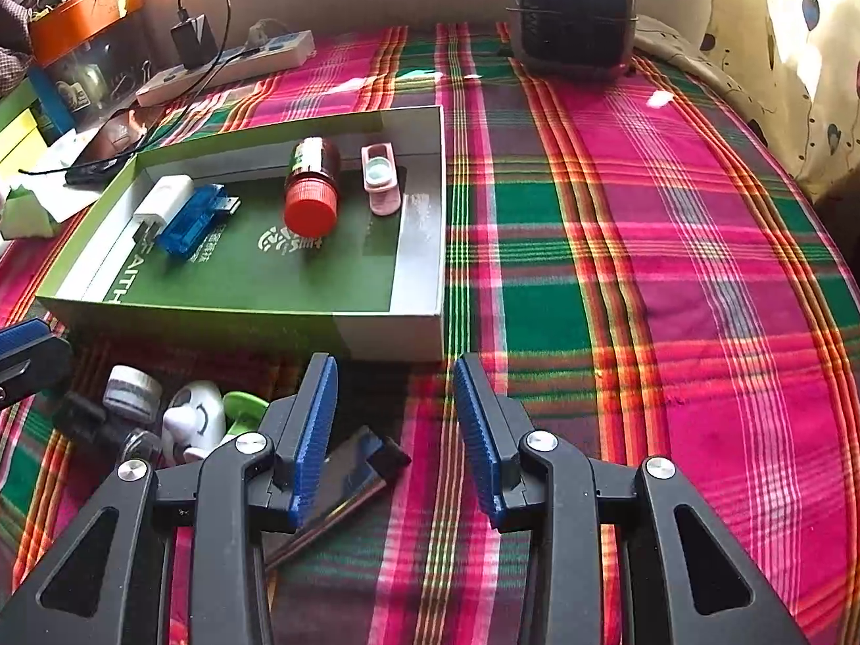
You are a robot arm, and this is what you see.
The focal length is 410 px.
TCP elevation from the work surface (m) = 0.03
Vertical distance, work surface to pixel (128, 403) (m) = 0.02
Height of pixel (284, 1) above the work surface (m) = 0.06
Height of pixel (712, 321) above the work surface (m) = 0.00
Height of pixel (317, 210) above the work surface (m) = 0.02
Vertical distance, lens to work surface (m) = 0.15
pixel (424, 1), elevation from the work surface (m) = 0.03
